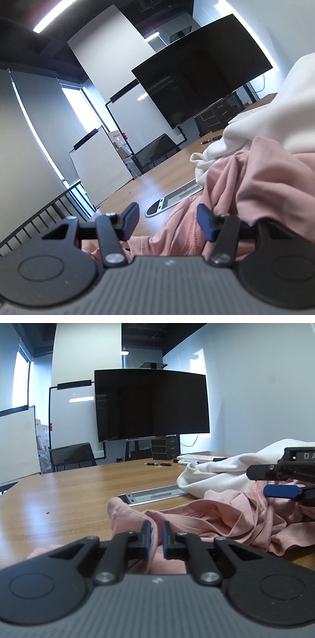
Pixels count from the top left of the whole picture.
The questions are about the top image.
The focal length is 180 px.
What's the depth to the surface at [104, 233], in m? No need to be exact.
About 0.08 metres.
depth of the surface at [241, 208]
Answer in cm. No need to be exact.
9 centimetres.
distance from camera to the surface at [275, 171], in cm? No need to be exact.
9 centimetres from the camera.
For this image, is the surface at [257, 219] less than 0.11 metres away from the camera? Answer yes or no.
Yes.
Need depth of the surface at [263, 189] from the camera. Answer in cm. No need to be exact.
9 centimetres, roughly.
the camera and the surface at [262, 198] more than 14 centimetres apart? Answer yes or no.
No.
